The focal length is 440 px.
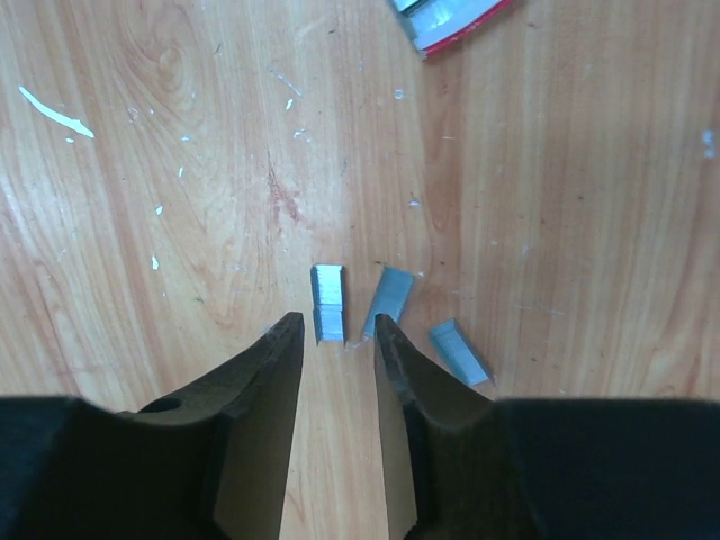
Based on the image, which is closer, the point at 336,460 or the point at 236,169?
the point at 236,169

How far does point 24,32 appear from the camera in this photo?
167mm

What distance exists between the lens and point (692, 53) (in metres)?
0.134

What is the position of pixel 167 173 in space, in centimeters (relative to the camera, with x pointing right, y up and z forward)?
(-7.8, 3.9, 18.0)

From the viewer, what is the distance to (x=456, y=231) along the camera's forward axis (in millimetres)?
169

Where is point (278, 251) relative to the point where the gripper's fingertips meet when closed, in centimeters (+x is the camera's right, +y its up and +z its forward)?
(-2.7, 2.6, 3.7)

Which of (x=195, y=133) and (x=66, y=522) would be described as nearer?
(x=66, y=522)

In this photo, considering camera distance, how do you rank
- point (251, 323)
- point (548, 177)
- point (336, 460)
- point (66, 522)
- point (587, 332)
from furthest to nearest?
point (336, 460) > point (251, 323) > point (587, 332) > point (548, 177) > point (66, 522)

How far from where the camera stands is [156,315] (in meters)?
0.211

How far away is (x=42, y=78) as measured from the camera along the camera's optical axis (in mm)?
173

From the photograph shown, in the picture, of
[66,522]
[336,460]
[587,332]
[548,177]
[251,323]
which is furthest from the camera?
[336,460]

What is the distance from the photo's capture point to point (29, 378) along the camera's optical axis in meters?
0.244

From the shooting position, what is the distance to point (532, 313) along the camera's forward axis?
0.177 m

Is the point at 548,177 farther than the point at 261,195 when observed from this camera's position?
No

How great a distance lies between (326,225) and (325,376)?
75 mm

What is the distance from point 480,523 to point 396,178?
14.0cm

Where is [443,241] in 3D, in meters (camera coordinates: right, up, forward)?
(0.034, 0.010, 0.172)

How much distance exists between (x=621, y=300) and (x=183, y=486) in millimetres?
171

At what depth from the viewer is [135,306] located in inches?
8.29

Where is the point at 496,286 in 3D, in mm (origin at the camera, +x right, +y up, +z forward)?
(56, -8, 175)

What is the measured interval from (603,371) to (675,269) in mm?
50

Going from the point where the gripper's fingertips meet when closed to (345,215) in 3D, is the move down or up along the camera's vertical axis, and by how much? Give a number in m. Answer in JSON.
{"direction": "up", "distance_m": 0.040}

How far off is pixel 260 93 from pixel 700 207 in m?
0.161

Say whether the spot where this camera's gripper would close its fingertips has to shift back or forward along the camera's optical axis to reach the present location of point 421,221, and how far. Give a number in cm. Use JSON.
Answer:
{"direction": "forward", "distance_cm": 2.1}

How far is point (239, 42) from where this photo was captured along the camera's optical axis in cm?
15.5

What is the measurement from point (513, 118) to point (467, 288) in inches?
2.62

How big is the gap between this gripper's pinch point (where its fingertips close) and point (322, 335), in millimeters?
51
